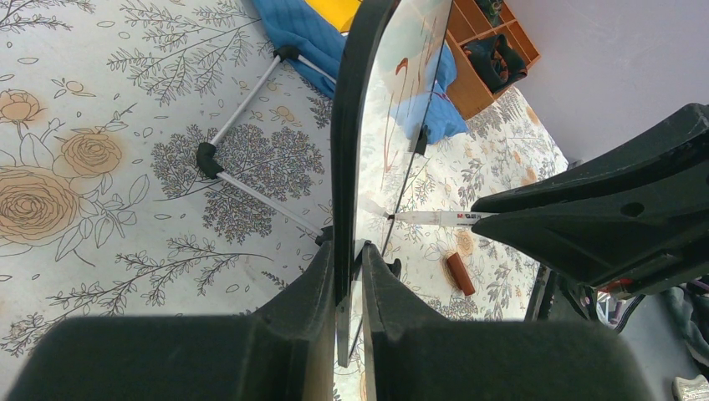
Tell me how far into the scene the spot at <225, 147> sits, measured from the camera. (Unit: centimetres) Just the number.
25.4
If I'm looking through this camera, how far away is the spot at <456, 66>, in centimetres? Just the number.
47.0
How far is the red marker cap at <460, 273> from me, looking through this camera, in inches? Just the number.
13.6
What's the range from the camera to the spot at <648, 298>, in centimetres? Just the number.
67.5
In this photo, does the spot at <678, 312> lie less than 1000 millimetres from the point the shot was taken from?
Yes
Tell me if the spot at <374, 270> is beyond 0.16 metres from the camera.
No
